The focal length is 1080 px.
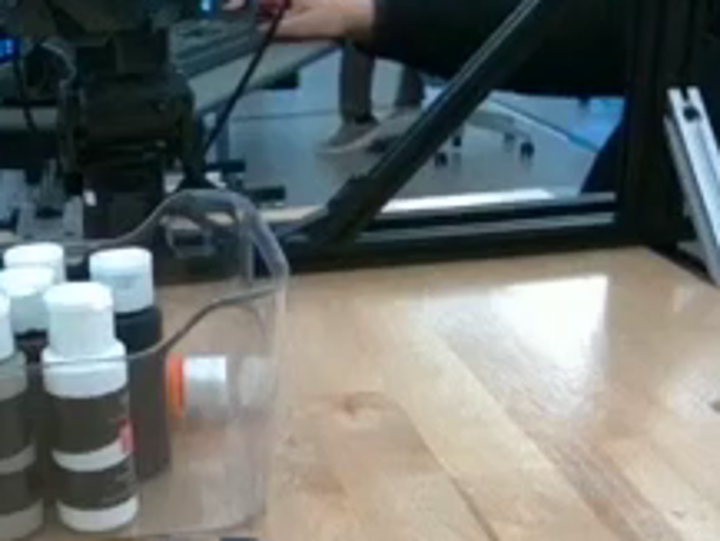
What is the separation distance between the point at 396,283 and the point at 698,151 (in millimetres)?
208

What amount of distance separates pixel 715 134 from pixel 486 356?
1.036ft

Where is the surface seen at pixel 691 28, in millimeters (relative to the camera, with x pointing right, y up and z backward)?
(203, 152, -780)

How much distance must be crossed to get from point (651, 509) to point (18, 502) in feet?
0.850

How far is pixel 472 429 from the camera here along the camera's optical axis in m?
0.537

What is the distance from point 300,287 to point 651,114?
26.0 centimetres

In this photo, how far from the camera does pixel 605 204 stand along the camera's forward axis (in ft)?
2.740

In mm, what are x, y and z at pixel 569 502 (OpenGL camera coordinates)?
(84, -98, -474)

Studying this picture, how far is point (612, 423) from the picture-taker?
0.545 m

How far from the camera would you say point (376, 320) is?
0.675 m

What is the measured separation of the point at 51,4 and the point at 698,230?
1.467 ft

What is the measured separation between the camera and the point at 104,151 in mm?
696

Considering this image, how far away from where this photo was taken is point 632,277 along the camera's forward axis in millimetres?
749

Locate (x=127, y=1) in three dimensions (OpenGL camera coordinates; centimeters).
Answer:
(-11.2, 12.9, -52.1)

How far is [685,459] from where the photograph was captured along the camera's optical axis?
0.513 metres

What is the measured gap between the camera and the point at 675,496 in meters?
0.480

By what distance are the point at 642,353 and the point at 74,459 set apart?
0.338m

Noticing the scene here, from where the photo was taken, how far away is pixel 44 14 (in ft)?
1.670
